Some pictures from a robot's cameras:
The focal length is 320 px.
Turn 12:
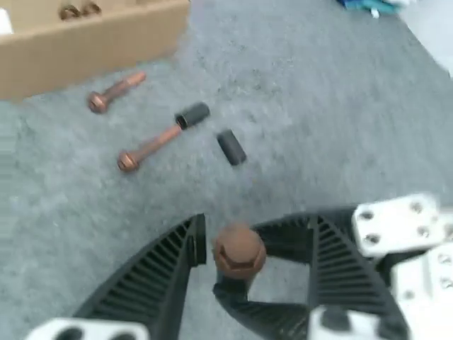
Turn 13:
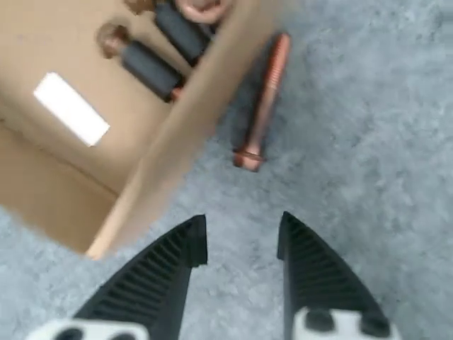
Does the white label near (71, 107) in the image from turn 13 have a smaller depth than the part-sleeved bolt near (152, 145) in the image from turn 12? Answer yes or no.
Yes.
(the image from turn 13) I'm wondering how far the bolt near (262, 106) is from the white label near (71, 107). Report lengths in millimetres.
116 mm.
